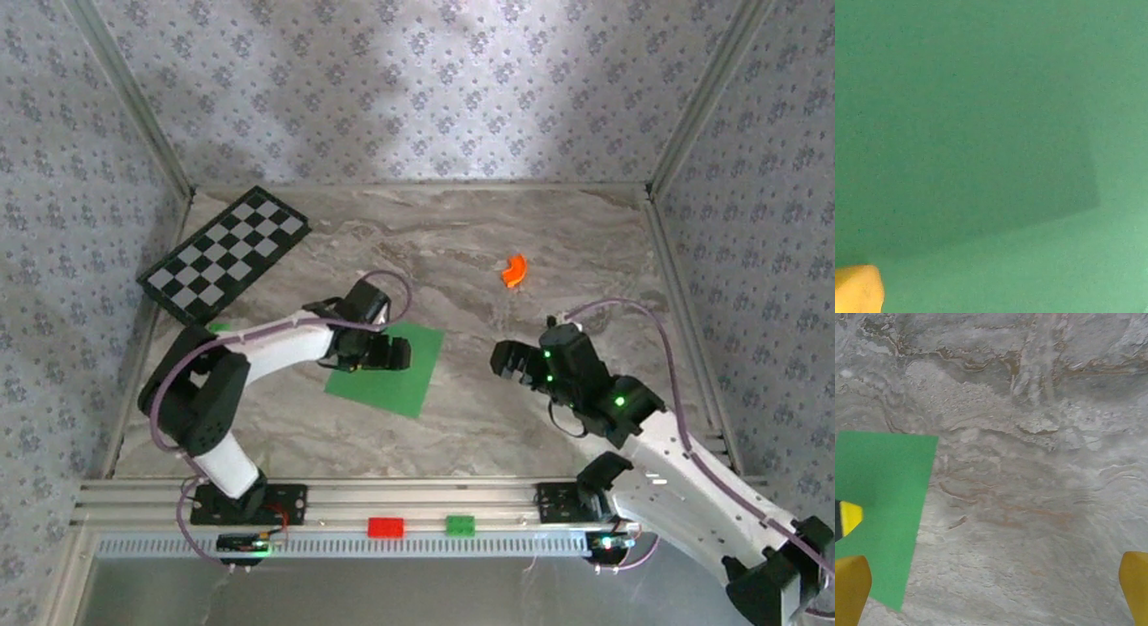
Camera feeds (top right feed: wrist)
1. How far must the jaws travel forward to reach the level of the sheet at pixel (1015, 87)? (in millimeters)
26
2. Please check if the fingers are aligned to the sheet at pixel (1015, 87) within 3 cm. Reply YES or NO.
NO.
